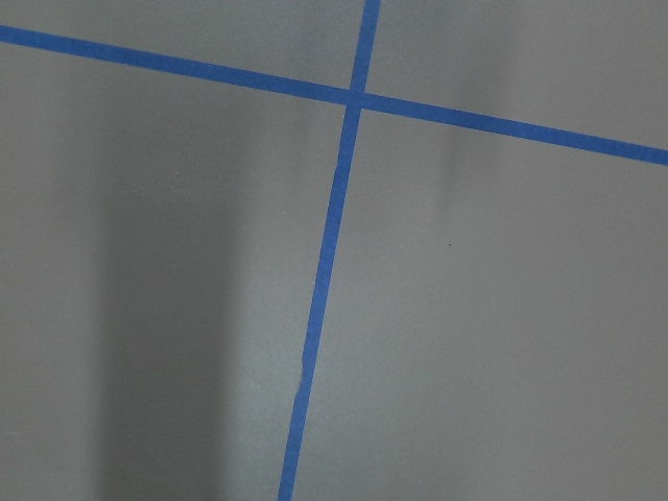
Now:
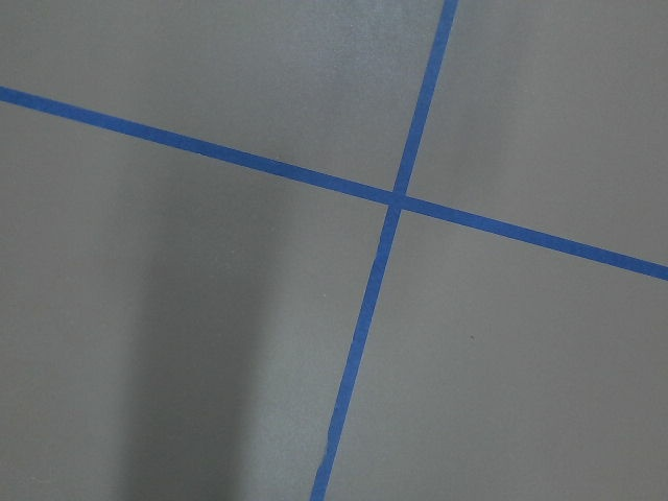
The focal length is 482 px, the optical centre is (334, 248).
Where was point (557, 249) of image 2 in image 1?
[538, 140]
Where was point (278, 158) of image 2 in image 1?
[216, 61]
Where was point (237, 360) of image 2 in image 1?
[197, 291]
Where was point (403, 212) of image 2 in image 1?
[363, 111]
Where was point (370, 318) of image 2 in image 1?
[336, 234]
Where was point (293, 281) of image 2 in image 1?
[249, 199]
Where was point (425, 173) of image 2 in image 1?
[384, 65]
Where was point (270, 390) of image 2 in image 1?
[236, 320]
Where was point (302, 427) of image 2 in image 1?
[274, 355]
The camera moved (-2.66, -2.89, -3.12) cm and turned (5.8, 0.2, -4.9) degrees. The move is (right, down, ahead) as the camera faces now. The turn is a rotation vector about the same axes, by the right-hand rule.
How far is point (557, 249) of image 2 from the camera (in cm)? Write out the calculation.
In image 1: (538, 140)
Lens distortion: small
Corrected for the turn = (538, 140) rotated by (-5.8, -0.2, 4.9) degrees = (539, 208)
Shift in y = 208 - 249 = -41 px
Pixels from centre = 208 - 248 = -40 px
Depth = (focal length · move down - pixels from centre · move ahead) / shift = (482 · (-2.89) - (-40) · (-3.12)) / (-41) = (-1392.98 - 124.8) / (-41) = -1517.78 / (-41) = 37.0 cm
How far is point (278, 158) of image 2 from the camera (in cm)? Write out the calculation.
In image 1: (216, 61)
Lens distortion: small
Corrected for the turn = (216, 61) rotated by (-5.8, -0.2, 4.9) degrees = (232, 106)
Shift in y = 106 - 158 = -52 px
Pixels from centre = 106 - 248 = -142 px
Depth = (focal length · move down - pixels from centre · move ahead) / shift = (482 · (-2.89) - (-142) · (-3.12)) / (-52) = (-1392.98 - 443.04) / (-52) = -1836.02 / (-52) = 35.3 cm
